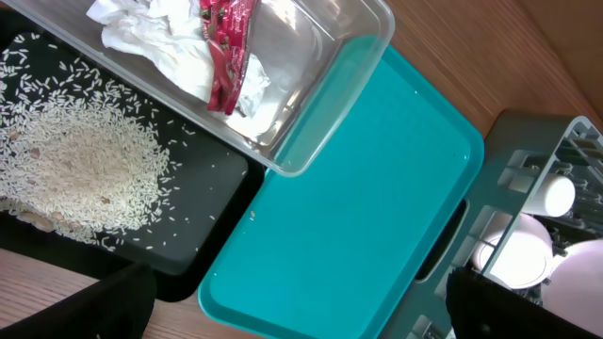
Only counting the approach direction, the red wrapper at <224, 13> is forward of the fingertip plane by 24.8 cm.
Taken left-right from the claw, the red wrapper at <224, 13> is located 7.3 cm to the left.
